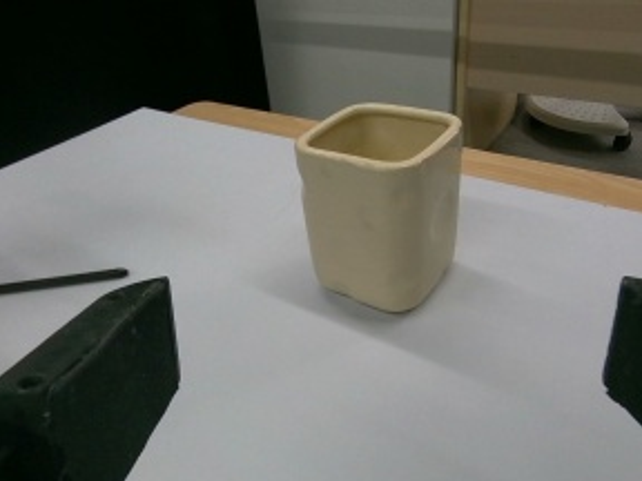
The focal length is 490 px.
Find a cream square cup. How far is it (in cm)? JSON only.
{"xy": [377, 181], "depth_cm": 24.8}
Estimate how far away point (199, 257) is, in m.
0.382
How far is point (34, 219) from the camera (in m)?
0.453
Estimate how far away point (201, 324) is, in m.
0.322
